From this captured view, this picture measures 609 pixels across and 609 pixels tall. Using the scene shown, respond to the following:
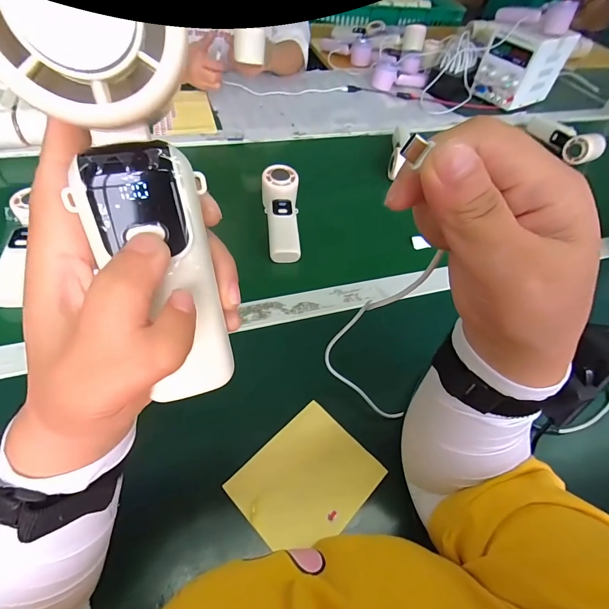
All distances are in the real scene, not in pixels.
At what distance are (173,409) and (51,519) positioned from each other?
0.919 feet

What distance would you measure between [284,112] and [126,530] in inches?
31.43

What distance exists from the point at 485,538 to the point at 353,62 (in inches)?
45.94

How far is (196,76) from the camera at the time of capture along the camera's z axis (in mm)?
720

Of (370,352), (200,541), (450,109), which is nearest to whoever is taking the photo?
(370,352)

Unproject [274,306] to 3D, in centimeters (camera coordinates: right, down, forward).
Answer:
(-3.8, 0.3, 45.0)

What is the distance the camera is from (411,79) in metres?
0.936

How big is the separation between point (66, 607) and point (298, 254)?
40.2cm

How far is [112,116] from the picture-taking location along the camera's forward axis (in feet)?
0.341

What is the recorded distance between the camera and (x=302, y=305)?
0.456 meters

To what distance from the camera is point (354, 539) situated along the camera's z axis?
27.0 centimetres

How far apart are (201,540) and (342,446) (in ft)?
0.747

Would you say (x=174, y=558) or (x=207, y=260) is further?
(x=174, y=558)

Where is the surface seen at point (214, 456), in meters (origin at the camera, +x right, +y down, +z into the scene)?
(-0.115, 0.195, 0.453)

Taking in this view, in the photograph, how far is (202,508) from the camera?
43.1 centimetres

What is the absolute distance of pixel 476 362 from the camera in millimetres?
198

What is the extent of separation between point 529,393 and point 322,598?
6.65 inches

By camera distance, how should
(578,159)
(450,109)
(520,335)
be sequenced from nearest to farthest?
(520,335), (578,159), (450,109)

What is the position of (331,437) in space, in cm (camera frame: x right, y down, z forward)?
(2.6, 12.7, 33.7)

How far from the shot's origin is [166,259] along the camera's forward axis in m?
0.126

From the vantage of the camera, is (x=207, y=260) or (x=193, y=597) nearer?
(x=207, y=260)

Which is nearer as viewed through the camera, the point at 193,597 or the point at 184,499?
the point at 193,597

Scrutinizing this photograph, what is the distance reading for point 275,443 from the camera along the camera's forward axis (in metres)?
0.333
